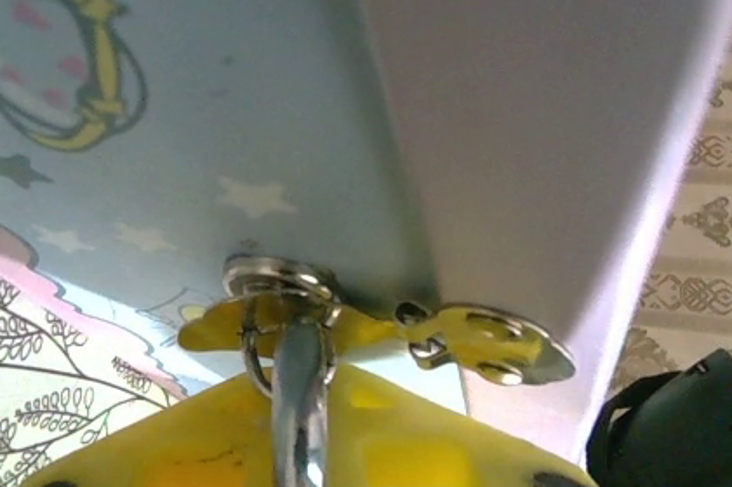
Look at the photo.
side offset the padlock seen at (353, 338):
right by 0.6 cm
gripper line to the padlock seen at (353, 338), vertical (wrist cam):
up by 1.4 cm
